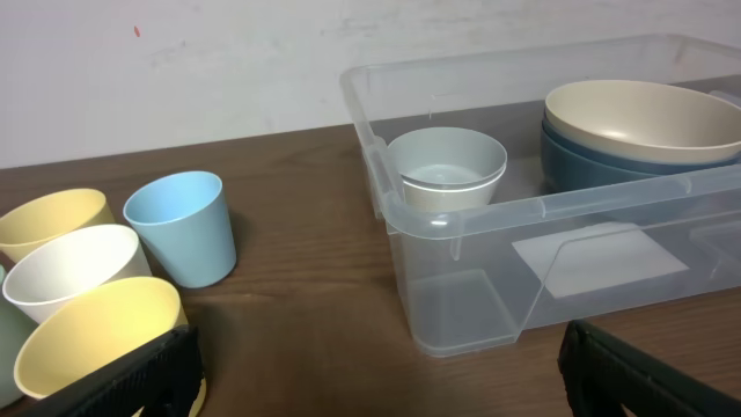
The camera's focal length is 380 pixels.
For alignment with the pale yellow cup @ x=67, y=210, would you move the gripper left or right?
left

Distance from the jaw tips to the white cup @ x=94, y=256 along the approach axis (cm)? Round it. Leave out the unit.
17

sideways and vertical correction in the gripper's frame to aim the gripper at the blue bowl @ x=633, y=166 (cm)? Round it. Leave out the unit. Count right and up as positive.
[+21, -3]

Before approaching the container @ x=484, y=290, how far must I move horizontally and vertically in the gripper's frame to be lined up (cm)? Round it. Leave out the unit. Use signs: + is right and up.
[+7, -7]

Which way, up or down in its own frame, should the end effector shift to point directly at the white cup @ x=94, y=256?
down

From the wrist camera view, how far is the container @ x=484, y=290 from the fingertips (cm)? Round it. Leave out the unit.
15

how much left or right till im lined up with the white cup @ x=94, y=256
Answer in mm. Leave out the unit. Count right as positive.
-212

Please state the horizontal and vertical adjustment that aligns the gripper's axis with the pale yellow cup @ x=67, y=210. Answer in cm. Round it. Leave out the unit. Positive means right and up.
[-26, -7]

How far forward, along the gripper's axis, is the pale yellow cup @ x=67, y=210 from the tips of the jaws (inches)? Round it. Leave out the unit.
9

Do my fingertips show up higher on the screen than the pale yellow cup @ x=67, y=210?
no

